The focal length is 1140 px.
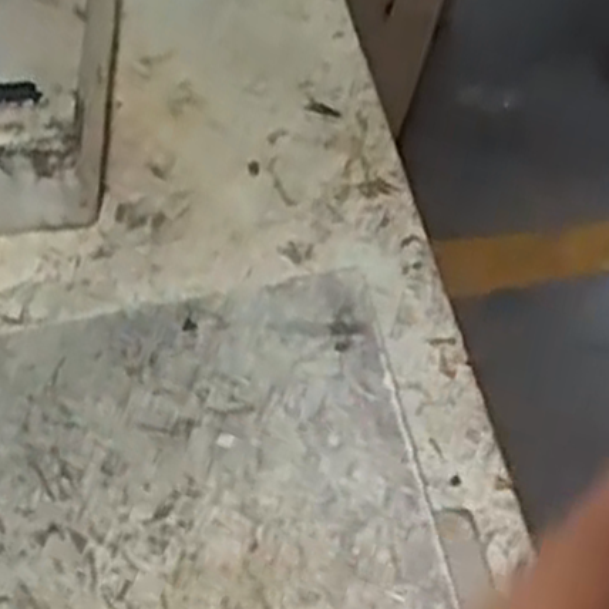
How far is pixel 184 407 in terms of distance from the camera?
50.9 cm

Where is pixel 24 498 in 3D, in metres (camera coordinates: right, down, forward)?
(-0.120, 0.083, 0.481)

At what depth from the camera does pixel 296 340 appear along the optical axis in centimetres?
53.2

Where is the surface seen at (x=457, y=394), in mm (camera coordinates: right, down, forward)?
(71, 42, 526)

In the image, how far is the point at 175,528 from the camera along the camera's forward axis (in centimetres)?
46.7

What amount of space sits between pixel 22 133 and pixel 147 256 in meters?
0.089

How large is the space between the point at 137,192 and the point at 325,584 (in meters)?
0.266

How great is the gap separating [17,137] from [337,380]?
20.2 cm

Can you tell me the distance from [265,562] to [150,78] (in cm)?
34.2

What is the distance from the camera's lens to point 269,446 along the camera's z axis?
0.493 m

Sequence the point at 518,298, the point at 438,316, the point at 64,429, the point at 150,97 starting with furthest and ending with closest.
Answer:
1. the point at 518,298
2. the point at 150,97
3. the point at 438,316
4. the point at 64,429

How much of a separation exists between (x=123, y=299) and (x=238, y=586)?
7.14 inches

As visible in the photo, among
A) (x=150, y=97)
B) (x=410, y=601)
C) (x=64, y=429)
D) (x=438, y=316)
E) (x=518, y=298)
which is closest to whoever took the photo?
(x=410, y=601)

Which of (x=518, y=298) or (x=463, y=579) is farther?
(x=518, y=298)

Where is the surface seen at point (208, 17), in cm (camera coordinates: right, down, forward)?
(-6.0, -18.0, 72.3)

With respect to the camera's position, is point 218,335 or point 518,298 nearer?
point 218,335

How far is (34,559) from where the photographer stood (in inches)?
18.15

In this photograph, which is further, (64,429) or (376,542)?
(64,429)

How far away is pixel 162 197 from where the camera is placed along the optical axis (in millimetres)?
621

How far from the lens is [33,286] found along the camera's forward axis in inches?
23.01

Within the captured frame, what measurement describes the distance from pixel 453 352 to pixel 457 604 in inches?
5.45

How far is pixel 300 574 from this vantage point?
1.480ft

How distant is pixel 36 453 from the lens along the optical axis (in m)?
0.497
